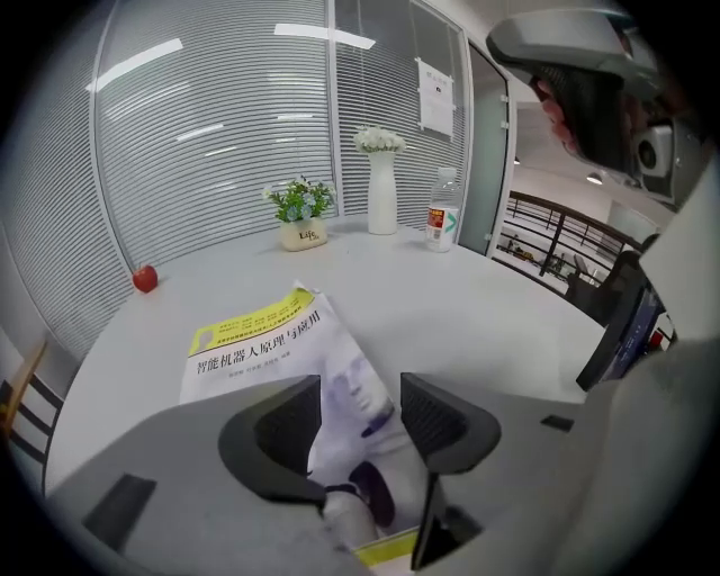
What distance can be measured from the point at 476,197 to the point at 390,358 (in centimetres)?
231.0

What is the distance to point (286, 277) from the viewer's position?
30.6 cm

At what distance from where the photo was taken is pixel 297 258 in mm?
386

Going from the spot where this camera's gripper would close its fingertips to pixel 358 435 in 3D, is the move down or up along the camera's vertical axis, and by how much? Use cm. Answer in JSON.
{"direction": "down", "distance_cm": 4.8}

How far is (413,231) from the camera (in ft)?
1.810

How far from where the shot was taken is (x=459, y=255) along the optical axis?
0.370 metres

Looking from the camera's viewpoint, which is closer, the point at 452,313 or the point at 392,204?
the point at 452,313

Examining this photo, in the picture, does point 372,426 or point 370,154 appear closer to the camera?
point 372,426

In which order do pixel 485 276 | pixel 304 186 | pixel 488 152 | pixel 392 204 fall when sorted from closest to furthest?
1. pixel 485 276
2. pixel 304 186
3. pixel 392 204
4. pixel 488 152

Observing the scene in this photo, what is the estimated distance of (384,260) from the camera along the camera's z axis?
0.352 meters

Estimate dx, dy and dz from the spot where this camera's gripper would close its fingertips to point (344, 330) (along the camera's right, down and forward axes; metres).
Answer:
(-0.026, -0.009, 0.069)

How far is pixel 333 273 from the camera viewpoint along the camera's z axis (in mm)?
309

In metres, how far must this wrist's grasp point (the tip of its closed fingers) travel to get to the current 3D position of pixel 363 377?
0.032

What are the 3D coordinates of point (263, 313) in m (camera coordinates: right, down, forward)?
(-0.130, 0.032, 0.206)

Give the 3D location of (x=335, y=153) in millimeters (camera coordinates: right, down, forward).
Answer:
(-121, -634, 665)

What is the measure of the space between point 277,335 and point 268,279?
0.173 m

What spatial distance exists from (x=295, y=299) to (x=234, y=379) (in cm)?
12.4

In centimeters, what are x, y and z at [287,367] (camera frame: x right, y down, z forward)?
(-6.9, 7.3, 14.2)

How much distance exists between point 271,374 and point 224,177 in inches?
32.61

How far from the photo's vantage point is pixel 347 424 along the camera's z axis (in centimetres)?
10.2

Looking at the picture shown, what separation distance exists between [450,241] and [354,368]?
0.366 m

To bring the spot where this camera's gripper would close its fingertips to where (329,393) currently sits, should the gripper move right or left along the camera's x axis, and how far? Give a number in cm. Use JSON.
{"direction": "left", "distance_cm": 3.4}

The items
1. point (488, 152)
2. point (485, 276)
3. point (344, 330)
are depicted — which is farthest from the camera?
point (488, 152)

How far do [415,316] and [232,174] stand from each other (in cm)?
86.2

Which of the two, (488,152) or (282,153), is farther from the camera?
(488,152)

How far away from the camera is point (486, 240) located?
1982 mm

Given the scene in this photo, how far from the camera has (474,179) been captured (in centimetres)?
141.2
